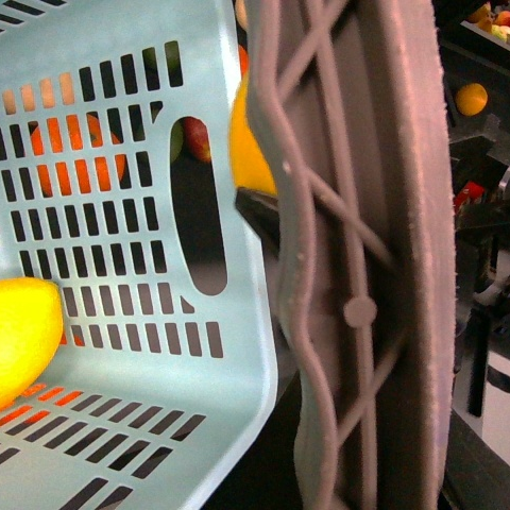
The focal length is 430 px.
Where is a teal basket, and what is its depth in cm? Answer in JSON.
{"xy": [153, 398], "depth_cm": 27.0}
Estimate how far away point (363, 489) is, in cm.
6.6
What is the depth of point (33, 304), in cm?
27.6
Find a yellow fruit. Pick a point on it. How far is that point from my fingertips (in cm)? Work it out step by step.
Where the fingertips would meet: at (348, 348), depth ≈ 10.2 cm
Yellow fruit: at (18, 310), depth ≈ 26.7 cm
Forward = object depth - fingertip depth = 26.7 - 10.2 = 16.5 cm
Right of the fingertips ≈ -19.5 cm
Down from the fingertips ≈ 1.1 cm
Total distance = √(forward² + right² + down²) = √(16.5² + (-19.5)² + 1.1²) = 25.6 cm
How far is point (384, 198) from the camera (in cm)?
6.6
